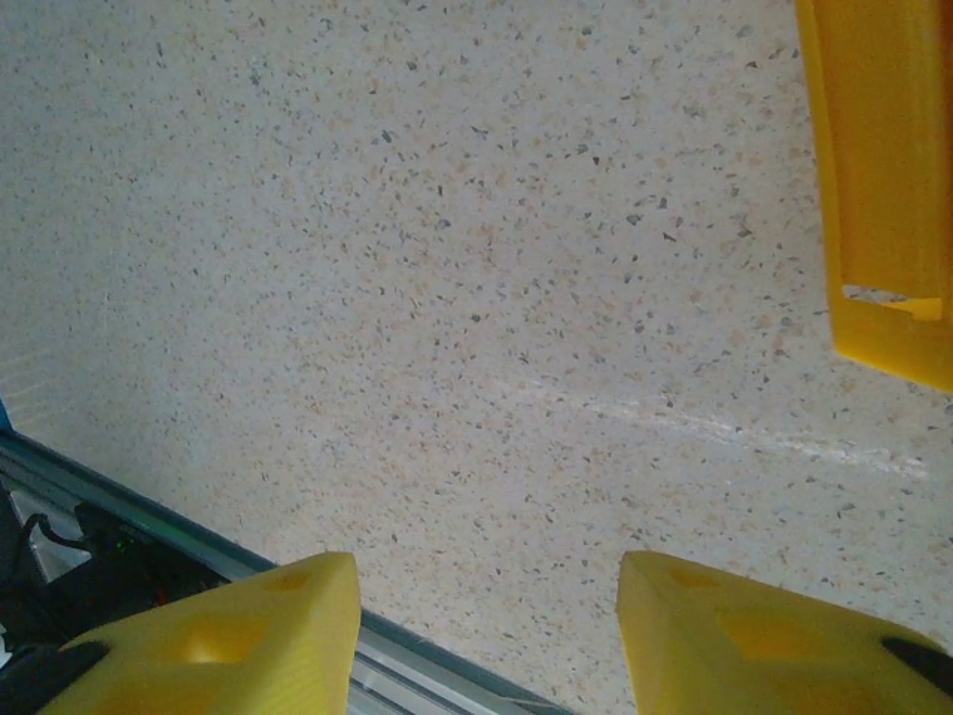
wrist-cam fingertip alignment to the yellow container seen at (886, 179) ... 74 mm to the right, then 56 mm up
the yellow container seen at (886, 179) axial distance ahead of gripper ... 43 mm
